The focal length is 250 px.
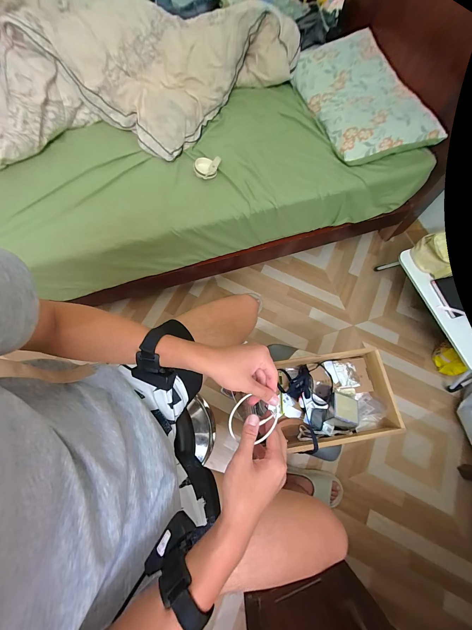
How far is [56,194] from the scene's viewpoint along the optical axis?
87.4 centimetres

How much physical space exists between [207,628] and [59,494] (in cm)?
114.0

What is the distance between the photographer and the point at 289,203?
37.41 inches

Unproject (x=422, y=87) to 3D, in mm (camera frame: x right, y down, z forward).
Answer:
(759, -929, 1011)

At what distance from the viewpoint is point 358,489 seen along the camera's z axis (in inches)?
43.60

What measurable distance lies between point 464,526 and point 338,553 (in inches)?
47.33

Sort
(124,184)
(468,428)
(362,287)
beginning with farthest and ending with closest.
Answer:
(362,287)
(468,428)
(124,184)

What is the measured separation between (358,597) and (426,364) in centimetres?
101.9

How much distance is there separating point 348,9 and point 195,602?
6.647 feet

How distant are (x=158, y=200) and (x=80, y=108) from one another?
0.448 meters

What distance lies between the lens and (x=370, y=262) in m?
1.455

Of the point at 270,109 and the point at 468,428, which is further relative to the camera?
the point at 468,428

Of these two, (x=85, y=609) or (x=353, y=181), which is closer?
(x=85, y=609)

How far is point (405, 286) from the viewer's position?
1.407 meters

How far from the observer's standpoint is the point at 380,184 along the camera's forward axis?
1.000 metres

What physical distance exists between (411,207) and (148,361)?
1.426m

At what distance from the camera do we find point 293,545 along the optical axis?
1.491 feet

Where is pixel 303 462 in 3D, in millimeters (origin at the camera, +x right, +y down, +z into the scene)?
(296, 649, 1093)

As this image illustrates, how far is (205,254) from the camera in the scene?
3.396 feet

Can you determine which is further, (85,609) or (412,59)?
(412,59)

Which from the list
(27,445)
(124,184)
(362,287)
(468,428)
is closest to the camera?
(27,445)

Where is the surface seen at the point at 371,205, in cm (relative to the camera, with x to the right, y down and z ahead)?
(59.7, -48.0, 109.1)

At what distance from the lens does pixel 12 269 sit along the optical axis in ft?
0.974
